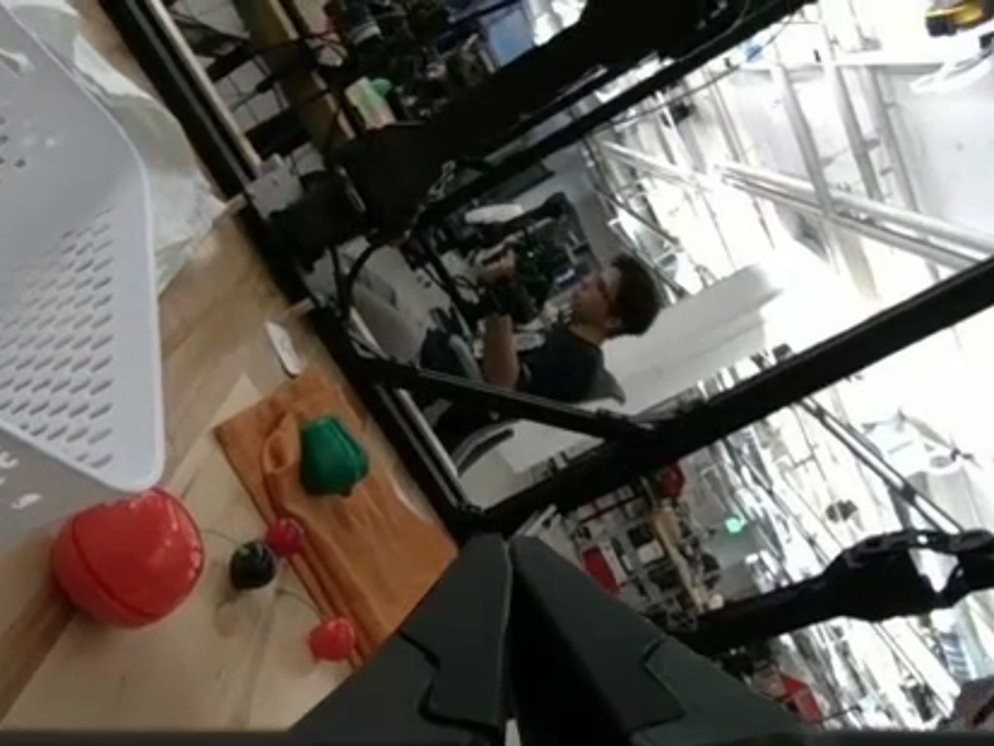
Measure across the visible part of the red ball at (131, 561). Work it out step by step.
Real span ≈ 5.3 cm
Edge pixels: (62, 585), (201, 538)
Span in pixels = sqrt((201 - 62)^2 + (585 - 538)^2) = 147 px
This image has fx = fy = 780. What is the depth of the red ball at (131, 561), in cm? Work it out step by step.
Depth = focal length * real span / span in pixels = 780 * 5.3 / 147 = 28.1 cm
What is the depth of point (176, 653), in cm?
33.5
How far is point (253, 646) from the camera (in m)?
0.39
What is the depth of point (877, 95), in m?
3.42
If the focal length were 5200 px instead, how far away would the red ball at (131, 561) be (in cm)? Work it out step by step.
Depth = focal length * real span / span in pixels = 5200 * 5.3 / 147 = 187.5 cm
